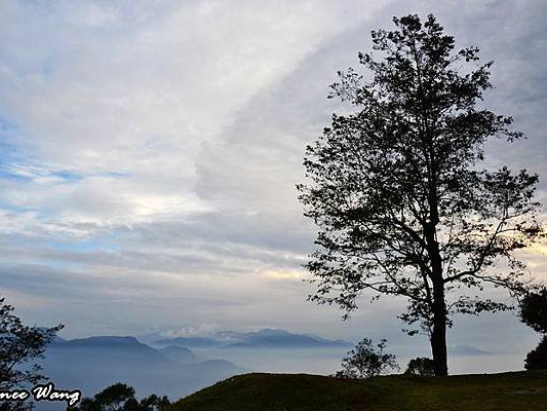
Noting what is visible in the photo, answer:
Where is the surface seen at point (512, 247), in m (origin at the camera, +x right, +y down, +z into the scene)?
(14.84, 2.58, 30.61)

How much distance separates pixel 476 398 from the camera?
21.7 metres

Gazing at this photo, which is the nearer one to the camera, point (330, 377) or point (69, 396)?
point (69, 396)

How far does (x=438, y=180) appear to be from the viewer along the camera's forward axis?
104 feet

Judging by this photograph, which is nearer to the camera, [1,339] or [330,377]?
[330,377]

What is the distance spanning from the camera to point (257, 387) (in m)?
24.1

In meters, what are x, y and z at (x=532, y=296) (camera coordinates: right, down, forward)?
(16.60, 5.82, 31.64)

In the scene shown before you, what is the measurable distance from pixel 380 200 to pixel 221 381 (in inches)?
567

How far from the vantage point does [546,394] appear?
21.7 m

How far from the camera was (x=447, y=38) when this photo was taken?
32.6 m

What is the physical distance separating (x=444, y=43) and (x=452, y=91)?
11.0ft

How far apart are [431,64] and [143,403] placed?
40.0 metres

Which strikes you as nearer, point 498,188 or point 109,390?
point 498,188

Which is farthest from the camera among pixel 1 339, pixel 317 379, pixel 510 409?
pixel 1 339

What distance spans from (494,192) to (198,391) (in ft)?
69.6

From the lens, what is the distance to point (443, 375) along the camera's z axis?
30.1 meters

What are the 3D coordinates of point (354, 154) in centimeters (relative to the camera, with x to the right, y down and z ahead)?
(539, -338, 3293)

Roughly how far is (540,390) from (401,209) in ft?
42.7

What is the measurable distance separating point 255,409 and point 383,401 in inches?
229

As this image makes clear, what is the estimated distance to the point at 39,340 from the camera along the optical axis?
137 ft

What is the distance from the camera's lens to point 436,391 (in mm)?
24005

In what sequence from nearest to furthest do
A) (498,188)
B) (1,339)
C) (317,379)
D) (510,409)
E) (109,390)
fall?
1. (510,409)
2. (317,379)
3. (498,188)
4. (1,339)
5. (109,390)

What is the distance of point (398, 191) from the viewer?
3141 centimetres
